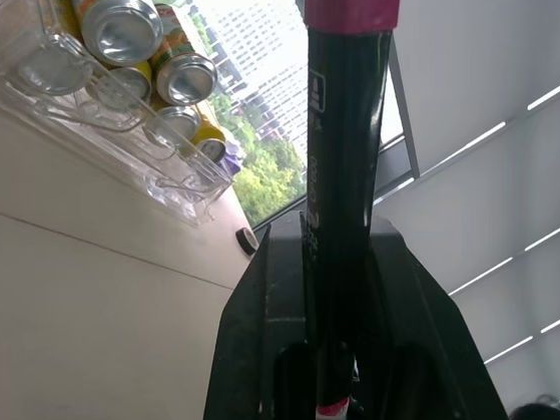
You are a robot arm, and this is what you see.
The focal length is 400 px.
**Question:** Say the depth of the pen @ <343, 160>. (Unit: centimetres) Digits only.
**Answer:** 6.4

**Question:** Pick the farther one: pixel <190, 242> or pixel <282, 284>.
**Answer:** pixel <190, 242>

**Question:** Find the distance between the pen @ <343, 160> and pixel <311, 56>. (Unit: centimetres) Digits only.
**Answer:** 1.7

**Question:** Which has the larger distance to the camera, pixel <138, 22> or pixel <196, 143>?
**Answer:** pixel <196, 143>

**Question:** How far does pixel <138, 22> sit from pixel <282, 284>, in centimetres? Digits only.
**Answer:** 30.4

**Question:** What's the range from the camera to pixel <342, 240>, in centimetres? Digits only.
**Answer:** 7.0

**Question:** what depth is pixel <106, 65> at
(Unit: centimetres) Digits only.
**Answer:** 32.8

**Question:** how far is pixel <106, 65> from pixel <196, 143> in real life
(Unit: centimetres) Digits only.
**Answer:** 14.9

